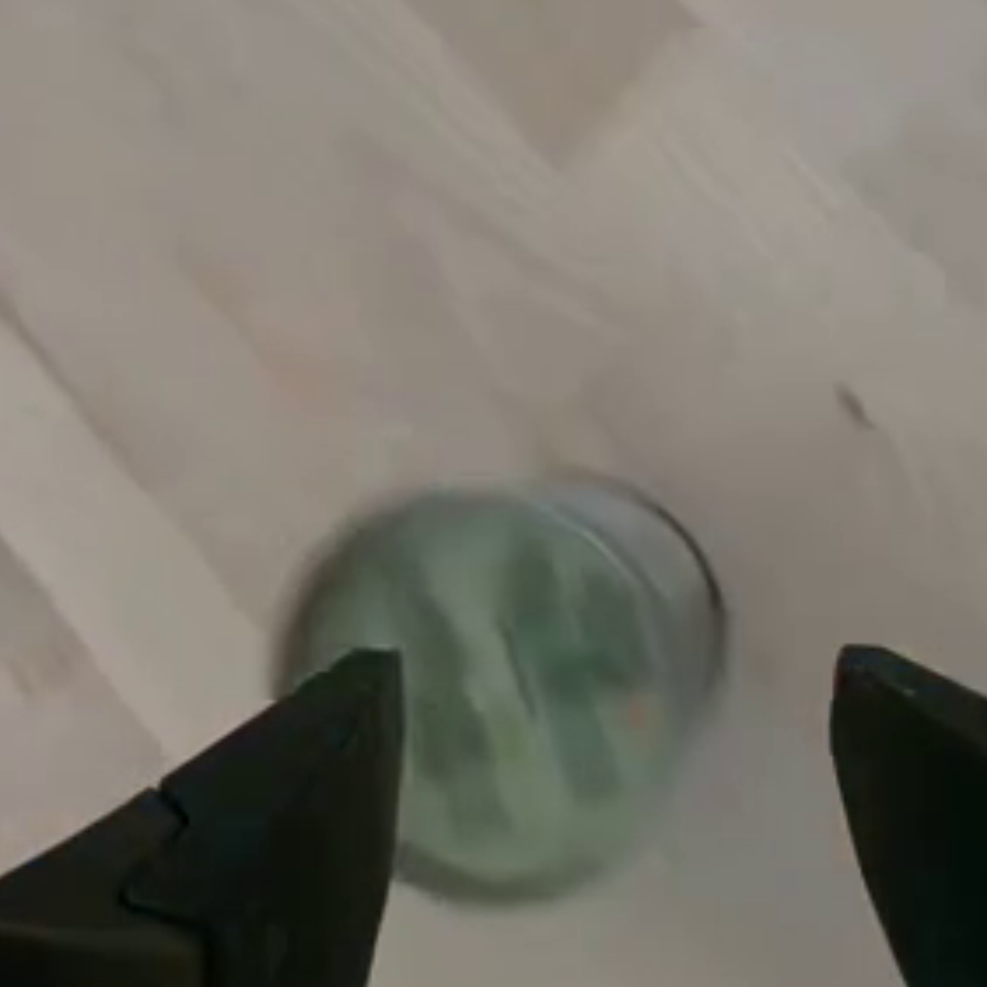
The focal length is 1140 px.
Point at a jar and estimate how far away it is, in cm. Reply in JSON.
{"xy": [505, 684], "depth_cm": 21.6}
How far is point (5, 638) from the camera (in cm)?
33.4
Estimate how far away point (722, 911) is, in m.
0.278
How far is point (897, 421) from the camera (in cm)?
26.3
